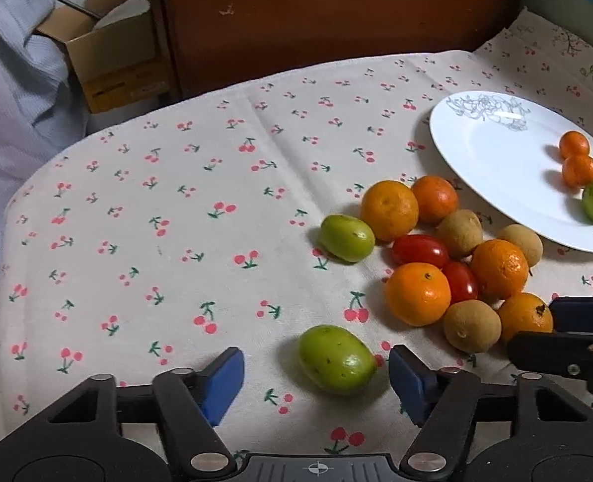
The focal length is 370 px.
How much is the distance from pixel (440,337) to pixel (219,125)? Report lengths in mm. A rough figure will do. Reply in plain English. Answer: I get 237 millimeters.
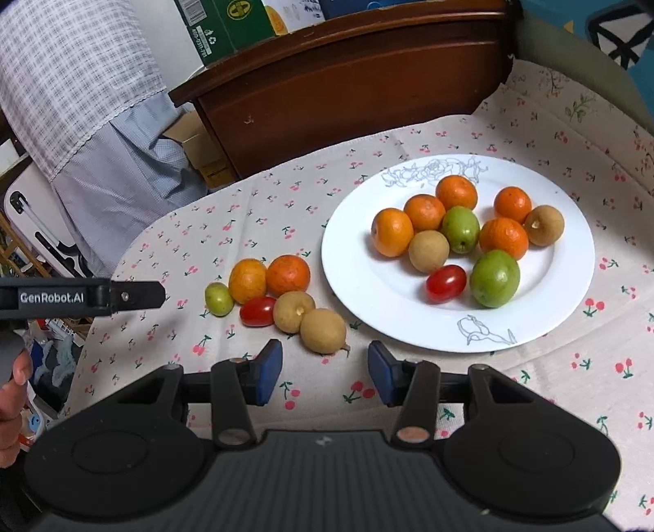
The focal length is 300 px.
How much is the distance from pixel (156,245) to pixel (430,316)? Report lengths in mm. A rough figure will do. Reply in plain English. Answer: I get 363 millimeters.
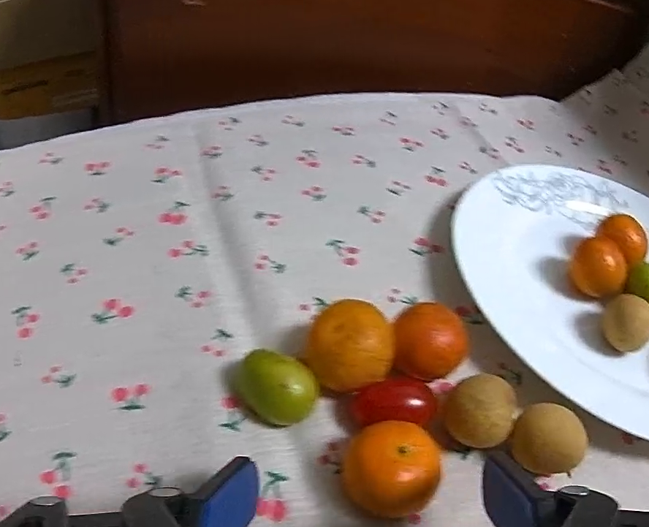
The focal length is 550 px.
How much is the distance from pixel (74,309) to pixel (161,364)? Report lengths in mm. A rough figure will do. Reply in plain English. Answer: I get 53 millimeters.
